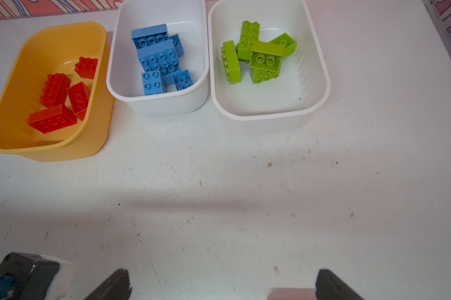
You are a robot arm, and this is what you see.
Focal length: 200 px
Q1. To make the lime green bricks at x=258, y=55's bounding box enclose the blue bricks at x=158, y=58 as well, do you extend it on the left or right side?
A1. left

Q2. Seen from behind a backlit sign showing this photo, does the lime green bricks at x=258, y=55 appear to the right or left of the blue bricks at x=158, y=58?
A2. left

